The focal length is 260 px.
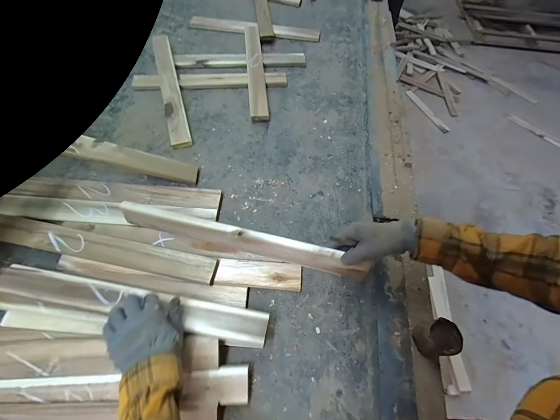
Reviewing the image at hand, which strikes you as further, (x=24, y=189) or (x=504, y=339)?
(x=504, y=339)

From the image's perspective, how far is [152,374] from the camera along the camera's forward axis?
31.8 cm

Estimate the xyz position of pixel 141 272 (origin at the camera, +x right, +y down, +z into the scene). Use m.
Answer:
(-0.257, 0.116, 0.484)

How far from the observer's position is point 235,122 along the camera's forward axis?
2.349 feet

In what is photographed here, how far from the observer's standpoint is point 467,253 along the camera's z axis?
1.207 ft

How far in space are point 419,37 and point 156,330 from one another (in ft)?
9.114

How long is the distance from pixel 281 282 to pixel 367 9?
1.067m

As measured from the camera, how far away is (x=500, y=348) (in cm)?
117.0

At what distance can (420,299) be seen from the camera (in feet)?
1.652

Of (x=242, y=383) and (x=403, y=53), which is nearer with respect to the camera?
(x=242, y=383)

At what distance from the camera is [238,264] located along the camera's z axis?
0.505 metres

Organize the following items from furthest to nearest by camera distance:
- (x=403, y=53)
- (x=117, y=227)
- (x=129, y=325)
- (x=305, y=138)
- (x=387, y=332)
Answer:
(x=403, y=53) → (x=305, y=138) → (x=117, y=227) → (x=387, y=332) → (x=129, y=325)

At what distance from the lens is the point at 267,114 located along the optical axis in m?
0.699

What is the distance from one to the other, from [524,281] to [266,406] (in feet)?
1.362

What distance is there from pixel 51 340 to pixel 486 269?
683mm

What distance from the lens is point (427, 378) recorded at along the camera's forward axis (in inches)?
17.31

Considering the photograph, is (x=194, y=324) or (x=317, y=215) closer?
(x=194, y=324)

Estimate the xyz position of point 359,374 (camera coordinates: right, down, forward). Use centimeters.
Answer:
(13.5, 27.8, 43.9)

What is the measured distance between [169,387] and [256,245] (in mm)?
232

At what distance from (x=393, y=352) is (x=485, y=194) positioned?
1.612 meters

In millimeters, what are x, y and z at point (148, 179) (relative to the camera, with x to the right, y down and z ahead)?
(-306, -71, 606)

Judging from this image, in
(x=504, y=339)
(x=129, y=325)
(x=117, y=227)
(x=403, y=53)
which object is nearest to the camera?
(x=129, y=325)

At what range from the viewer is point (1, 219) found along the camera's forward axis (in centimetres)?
51.1
